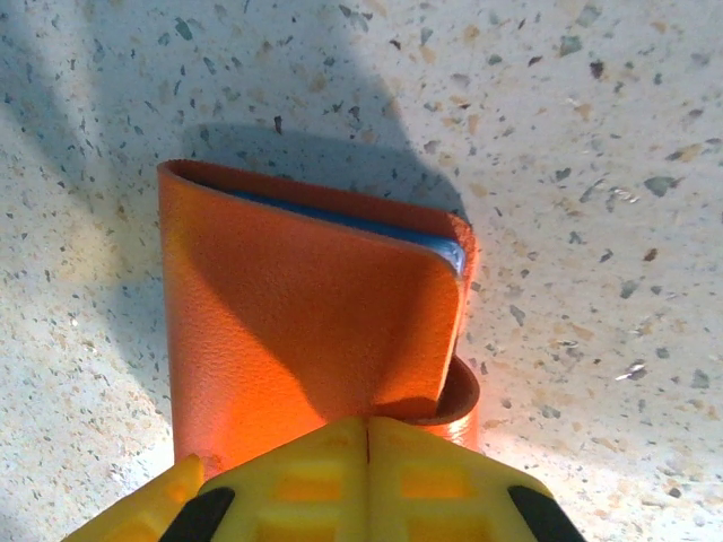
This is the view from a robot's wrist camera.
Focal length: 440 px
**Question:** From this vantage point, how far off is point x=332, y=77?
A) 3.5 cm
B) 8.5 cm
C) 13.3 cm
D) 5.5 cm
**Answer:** B

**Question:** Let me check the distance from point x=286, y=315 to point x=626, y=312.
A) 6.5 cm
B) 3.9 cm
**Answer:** A

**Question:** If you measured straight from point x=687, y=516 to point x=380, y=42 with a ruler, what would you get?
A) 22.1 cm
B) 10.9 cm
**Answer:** B

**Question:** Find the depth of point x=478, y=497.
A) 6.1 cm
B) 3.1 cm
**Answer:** A

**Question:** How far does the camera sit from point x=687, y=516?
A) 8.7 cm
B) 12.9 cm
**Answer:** A

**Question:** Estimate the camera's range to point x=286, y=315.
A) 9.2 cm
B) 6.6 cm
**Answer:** A

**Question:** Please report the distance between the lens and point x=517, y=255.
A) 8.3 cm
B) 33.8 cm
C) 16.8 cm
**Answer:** A

